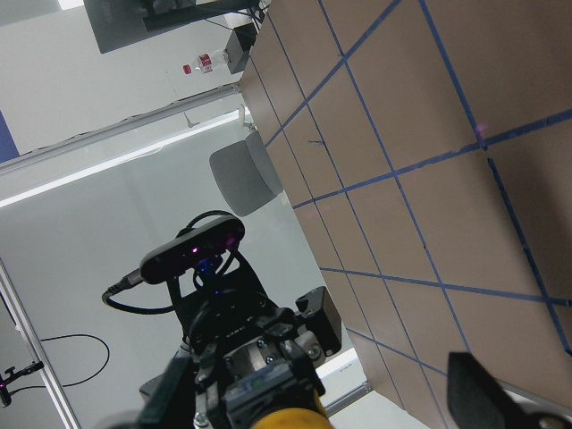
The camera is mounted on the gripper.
Can you tell how far point 294,77 is from the camera? Give it in centimeters. 103.0 cm.
the depth at point 449,98? Give it in centimeters. 59.6 cm.
Distance, point 338,205 to point 294,77? Give it in centimeters. 34.7 cm.
